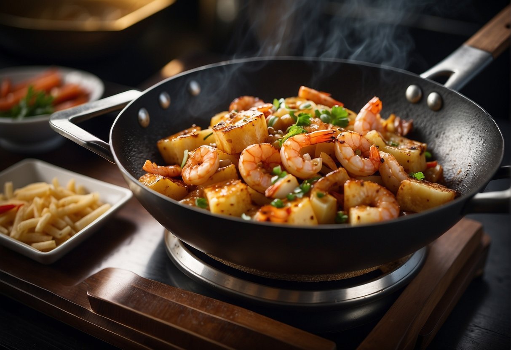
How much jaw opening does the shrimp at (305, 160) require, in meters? I'd estimate 0.042 m.
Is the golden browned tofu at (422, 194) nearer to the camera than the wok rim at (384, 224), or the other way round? Closer: the wok rim
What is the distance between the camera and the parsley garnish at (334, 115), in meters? It's about 0.592 m away.
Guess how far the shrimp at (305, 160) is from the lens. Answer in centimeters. Roughly 51.8 cm.
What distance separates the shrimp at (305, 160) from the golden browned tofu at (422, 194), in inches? approx 3.6 in
